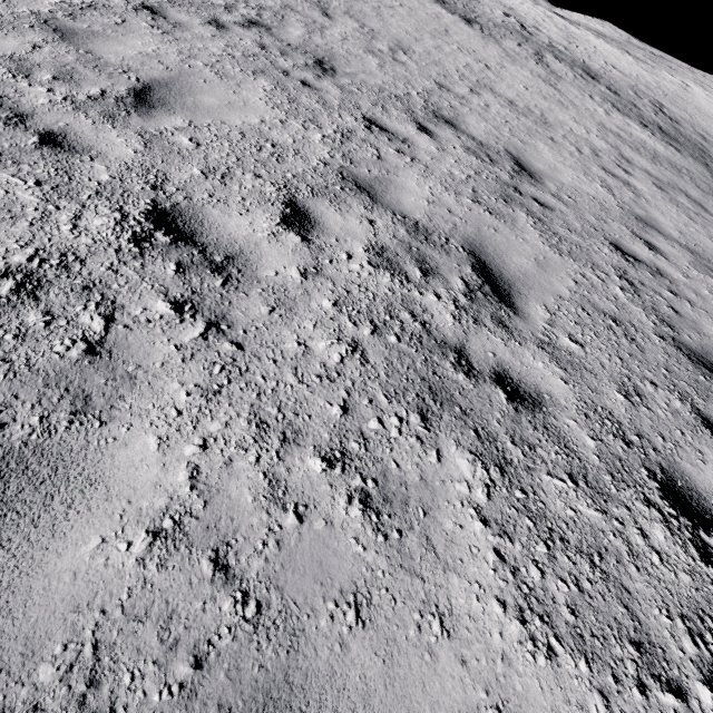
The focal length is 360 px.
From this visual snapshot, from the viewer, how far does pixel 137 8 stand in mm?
5570

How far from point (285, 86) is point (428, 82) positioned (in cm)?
430

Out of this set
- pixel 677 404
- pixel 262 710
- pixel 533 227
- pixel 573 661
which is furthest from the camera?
pixel 533 227

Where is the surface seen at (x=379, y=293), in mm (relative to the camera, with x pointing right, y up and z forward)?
(183, 505, 2861)

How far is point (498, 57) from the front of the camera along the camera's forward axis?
11789 millimetres

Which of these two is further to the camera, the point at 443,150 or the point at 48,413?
the point at 443,150

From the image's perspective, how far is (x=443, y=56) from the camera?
32.7 feet

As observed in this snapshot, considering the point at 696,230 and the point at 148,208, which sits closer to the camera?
the point at 148,208

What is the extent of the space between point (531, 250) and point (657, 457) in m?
2.55

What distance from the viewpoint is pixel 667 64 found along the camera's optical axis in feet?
88.9

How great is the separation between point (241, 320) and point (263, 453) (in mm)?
913

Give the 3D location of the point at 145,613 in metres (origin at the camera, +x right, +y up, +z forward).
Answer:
(-0.74, -0.91, 1.26)

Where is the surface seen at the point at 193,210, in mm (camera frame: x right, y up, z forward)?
(-1306, 1173, 2854)

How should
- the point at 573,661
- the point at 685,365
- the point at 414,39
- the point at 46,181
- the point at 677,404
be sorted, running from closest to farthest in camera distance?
the point at 573,661 → the point at 46,181 → the point at 677,404 → the point at 685,365 → the point at 414,39

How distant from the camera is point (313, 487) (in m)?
1.71

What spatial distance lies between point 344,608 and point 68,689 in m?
0.91

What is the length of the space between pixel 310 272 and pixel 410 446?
60.6 inches

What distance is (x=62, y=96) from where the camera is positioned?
337cm

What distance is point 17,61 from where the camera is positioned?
139 inches

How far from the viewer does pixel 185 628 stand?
126 centimetres

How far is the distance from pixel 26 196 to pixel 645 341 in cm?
538

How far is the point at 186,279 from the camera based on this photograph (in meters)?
2.35

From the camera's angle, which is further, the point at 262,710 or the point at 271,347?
the point at 271,347
